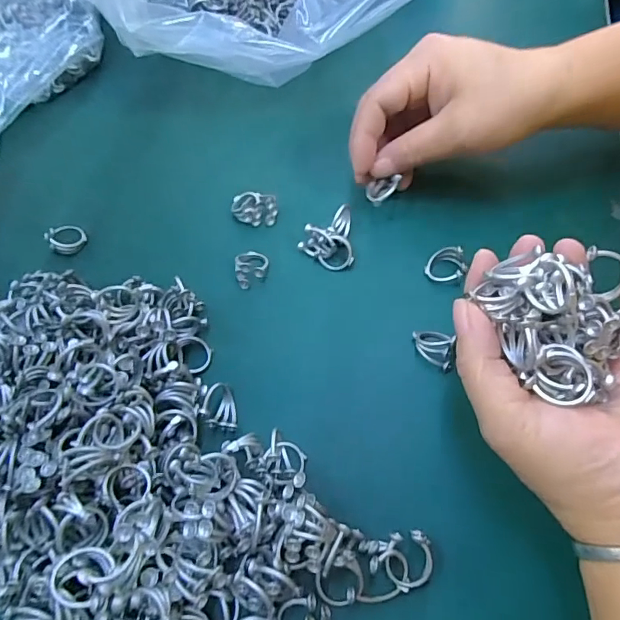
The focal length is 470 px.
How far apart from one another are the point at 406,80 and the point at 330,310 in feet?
0.45

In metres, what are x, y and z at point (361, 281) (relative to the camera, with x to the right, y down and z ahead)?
(0.031, -0.017, 0.285)

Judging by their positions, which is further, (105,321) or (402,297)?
(402,297)

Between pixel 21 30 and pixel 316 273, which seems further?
pixel 21 30

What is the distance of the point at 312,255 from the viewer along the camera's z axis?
0.29m

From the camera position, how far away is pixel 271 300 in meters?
0.28

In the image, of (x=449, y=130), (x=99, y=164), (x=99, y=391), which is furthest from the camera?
(x=99, y=164)

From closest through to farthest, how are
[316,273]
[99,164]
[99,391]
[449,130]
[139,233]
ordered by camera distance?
[99,391] < [449,130] < [316,273] < [139,233] < [99,164]

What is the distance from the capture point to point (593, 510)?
166mm

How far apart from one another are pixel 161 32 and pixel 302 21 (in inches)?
3.66

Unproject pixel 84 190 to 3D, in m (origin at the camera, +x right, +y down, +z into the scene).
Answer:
(-0.167, -0.089, 0.347)

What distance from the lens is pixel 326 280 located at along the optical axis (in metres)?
0.29

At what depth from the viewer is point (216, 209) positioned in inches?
12.72

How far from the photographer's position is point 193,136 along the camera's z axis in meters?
0.37

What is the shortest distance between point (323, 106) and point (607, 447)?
0.30 metres

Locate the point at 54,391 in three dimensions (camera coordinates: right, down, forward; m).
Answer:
(-0.118, 0.038, 0.217)

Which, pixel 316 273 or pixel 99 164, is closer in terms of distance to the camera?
pixel 316 273

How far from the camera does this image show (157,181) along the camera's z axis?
350mm

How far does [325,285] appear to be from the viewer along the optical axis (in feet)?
0.94

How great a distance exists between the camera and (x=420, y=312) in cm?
27.6

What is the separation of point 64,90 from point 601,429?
17.67 inches

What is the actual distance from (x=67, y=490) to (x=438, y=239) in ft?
0.79

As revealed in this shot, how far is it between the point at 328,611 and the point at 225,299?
6.75 inches
